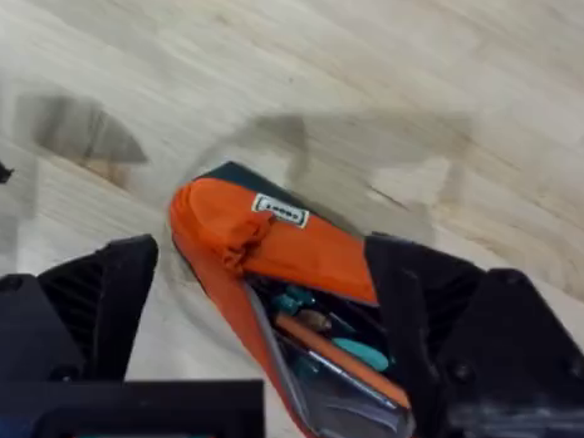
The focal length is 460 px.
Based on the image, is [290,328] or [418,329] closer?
[418,329]

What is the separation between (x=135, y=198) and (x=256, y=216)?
0.381ft

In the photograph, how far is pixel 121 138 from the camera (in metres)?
0.34

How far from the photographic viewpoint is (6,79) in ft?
1.07

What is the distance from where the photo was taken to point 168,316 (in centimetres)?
35.2

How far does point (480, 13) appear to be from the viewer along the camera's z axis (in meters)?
0.34

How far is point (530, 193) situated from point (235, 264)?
0.23m

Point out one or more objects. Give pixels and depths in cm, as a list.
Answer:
- orange pen [343,359]: 31.2 cm
- bag [276,240]: 26.7 cm

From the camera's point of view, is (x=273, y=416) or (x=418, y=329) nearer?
(x=418, y=329)

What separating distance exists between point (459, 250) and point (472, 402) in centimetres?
26.4

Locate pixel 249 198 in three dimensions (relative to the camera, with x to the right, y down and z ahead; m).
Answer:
(-0.029, -0.013, 0.303)

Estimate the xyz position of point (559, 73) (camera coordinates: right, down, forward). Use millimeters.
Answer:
(190, -104, 341)

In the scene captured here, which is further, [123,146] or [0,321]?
[123,146]

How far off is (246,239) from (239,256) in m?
0.01

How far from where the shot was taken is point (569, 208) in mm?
353

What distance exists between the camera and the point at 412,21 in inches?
13.13

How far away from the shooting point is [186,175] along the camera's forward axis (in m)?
0.34

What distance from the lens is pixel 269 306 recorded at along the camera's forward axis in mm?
317
